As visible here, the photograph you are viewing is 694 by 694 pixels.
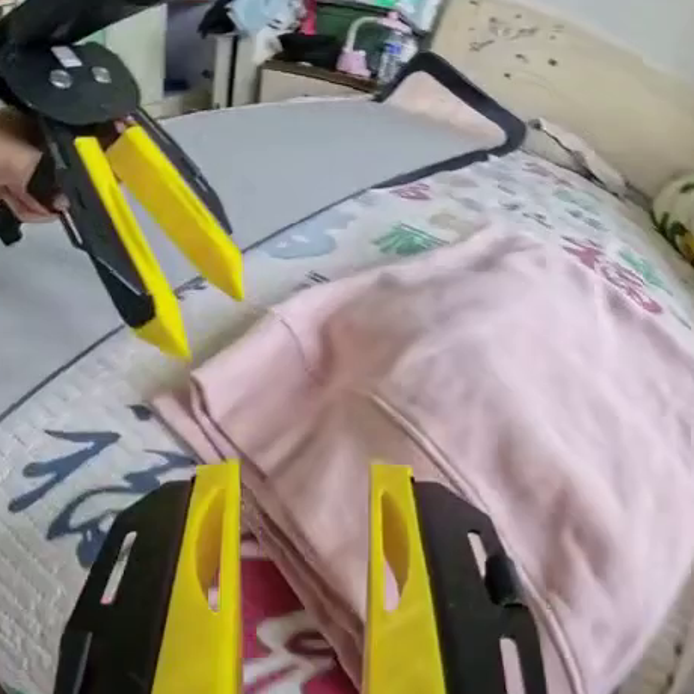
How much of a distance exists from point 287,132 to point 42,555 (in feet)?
2.880

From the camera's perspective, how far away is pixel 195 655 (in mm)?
54

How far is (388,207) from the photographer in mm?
669

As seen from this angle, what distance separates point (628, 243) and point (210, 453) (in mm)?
1207

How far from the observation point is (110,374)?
304mm

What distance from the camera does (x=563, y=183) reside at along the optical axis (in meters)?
1.370

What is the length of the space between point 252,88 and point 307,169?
1.886 metres

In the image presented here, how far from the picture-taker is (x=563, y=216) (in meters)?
0.984

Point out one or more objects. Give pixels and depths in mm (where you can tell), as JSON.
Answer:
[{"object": "hoodie", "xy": [489, 405]}, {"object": "grey mat", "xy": [275, 163], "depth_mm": 659}]

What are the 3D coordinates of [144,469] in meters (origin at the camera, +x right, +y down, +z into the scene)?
(-0.135, 0.076, 0.251)

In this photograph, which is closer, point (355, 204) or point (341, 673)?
point (341, 673)

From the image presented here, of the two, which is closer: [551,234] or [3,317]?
[3,317]

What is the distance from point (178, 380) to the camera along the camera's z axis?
0.315m

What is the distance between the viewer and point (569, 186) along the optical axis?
1357mm

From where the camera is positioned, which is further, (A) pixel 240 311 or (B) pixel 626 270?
(B) pixel 626 270

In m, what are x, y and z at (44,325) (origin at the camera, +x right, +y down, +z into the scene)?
(-0.258, -0.034, 0.315)

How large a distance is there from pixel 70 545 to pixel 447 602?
0.790 feet

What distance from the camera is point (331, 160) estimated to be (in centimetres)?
76.0
